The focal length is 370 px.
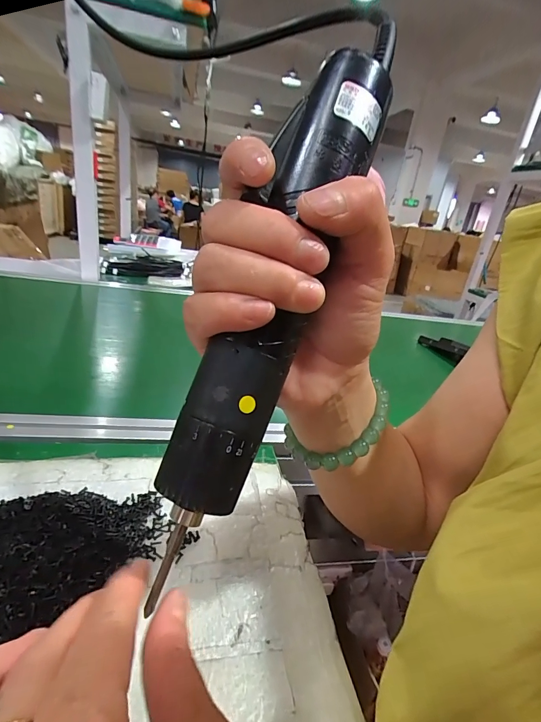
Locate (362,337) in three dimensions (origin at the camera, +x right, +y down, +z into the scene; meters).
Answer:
(0.041, -0.011, 0.165)

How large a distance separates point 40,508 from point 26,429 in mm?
154

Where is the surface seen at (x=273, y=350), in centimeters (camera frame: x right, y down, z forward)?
(0.1, -0.4, 14.0)

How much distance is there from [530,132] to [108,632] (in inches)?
95.51

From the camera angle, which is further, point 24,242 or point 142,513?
point 24,242

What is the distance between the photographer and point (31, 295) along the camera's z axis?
0.905 metres

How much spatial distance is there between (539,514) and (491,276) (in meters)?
2.255

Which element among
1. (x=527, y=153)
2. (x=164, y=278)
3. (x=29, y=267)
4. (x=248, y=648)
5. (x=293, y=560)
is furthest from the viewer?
(x=527, y=153)

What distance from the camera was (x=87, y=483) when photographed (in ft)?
1.037

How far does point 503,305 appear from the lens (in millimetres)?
222

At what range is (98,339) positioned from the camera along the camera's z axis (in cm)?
103.4

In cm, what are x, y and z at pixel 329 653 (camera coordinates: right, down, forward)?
(3.6, 17.9, 22.6)

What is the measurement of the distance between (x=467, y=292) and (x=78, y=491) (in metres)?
2.213

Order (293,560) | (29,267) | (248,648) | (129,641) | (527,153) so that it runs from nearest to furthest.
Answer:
(129,641)
(248,648)
(293,560)
(29,267)
(527,153)

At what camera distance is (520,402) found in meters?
0.182

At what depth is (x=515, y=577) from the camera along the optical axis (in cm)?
14.7

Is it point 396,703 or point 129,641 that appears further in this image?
point 396,703

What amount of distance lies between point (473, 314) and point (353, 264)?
2.198 metres

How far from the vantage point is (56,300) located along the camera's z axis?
93.1 centimetres

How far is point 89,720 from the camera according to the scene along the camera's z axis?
0.084 metres

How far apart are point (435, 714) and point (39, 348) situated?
3.709 feet

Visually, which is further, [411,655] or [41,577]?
[41,577]

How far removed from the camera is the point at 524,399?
0.181 m
